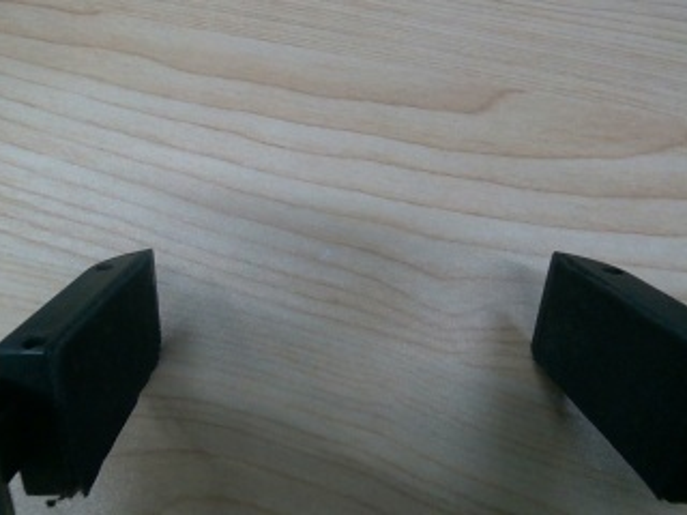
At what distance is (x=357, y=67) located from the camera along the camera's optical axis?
143 mm

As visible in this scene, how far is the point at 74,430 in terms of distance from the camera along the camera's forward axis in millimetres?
60

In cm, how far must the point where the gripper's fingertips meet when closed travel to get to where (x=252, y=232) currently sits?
2.4

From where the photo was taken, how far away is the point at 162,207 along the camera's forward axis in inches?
4.57

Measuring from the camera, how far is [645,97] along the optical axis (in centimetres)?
14.5

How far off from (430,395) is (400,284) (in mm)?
26

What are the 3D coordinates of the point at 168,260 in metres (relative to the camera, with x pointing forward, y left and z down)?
(0.110, 0.043, 0.001)

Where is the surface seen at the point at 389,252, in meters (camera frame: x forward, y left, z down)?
(0.115, -0.011, -0.001)

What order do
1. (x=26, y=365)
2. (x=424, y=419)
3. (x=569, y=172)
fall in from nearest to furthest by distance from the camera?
(x=26, y=365) → (x=424, y=419) → (x=569, y=172)

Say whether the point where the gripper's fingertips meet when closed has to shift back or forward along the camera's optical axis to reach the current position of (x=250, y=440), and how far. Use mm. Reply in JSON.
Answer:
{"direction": "back", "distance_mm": 19}

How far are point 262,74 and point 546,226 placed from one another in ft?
0.297

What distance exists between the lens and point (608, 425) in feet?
0.256

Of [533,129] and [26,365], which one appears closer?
[26,365]

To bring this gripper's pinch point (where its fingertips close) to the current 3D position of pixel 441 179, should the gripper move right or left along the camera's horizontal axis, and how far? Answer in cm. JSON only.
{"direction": "right", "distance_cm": 2.7}

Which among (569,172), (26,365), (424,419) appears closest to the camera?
(26,365)

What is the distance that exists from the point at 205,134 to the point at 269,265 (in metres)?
0.045

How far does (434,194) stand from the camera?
0.123 metres

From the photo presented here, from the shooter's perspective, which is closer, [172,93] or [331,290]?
[331,290]

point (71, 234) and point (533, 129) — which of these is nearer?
point (71, 234)

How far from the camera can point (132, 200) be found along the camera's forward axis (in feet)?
0.382

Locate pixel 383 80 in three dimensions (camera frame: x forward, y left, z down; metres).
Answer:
(0.141, -0.012, -0.053)

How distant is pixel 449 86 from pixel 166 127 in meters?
0.084

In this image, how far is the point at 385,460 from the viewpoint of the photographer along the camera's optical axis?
0.310 feet

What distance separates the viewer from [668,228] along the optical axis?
4.91 inches

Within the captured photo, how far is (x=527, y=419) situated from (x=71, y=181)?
4.87 inches

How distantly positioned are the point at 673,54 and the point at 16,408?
0.632 feet

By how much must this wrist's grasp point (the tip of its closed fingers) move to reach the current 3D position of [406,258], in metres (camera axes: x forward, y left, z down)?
(0.002, -0.017, -0.006)
